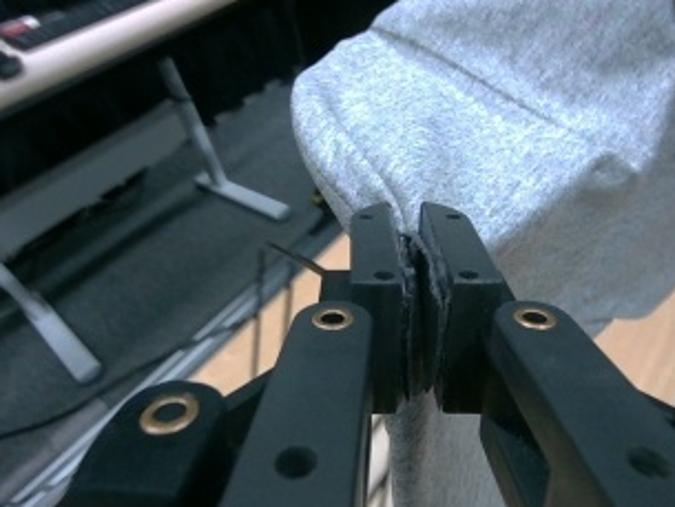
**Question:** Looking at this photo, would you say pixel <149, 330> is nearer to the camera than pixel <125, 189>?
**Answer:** yes

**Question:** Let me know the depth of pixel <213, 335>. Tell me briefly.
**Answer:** Somewhere near 1.40 m.

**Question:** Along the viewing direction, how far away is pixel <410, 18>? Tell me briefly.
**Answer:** Looks like 0.19 m.

